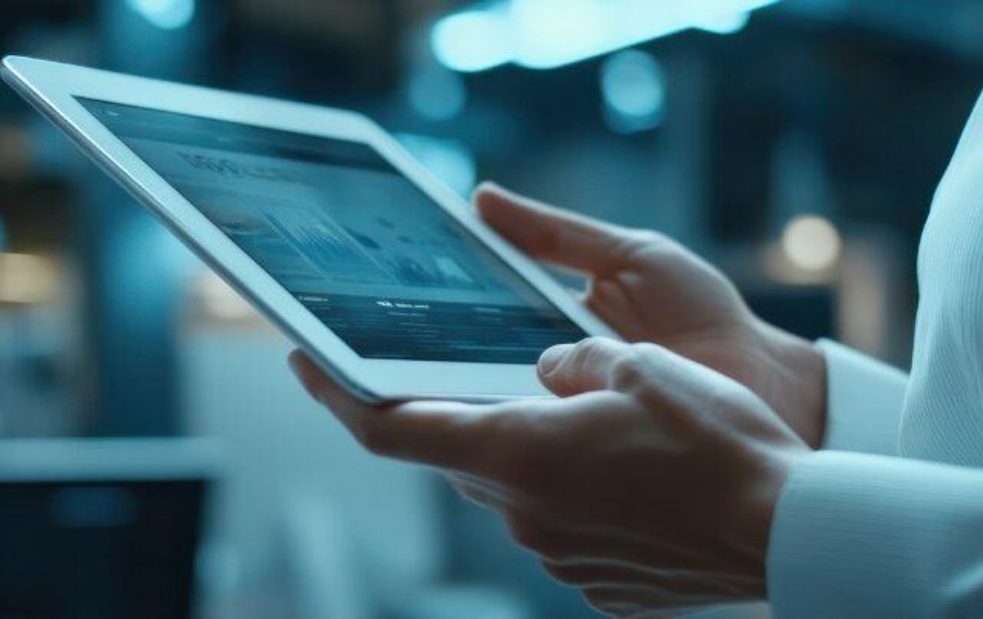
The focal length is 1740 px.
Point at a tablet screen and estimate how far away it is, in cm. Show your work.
Location: (346, 237)
Endpoints: (79, 99), (544, 347)
Span in the image = sqrt((544 - 79)^2 + (347 - 99)^2) = 527 px
Real span: about 20.0 cm
Distance = focal length * real span / span in the image = 1740 * 20.0 / 527 = 66.0 cm
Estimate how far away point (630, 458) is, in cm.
55.6
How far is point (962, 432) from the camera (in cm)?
58.3
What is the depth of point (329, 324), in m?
0.60
